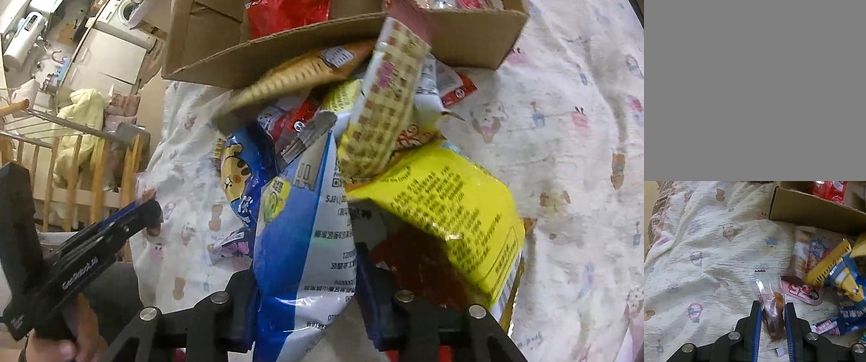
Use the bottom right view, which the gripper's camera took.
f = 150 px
Q: In this image, is the bed at (691, 247) over 0.3m away from the camera?
A: no
Q: Tell me if the spot at pixel (855, 216) is farther away than the red packet at (826, 184).
A: no
Q: Can you tell how far the spot at pixel (723, 225) is from the camera?
A: 0.215m
Q: Estimate, in the real 3D scene, the distance from the red packet at (826, 184) to the bed at (691, 247).
A: 0.236m
Q: which is nearer, the spot at pixel (654, 213) or the spot at pixel (667, 300)
A: the spot at pixel (667, 300)
Q: Depth of the spot at pixel (761, 303) from the viewer?
A: 0.116m
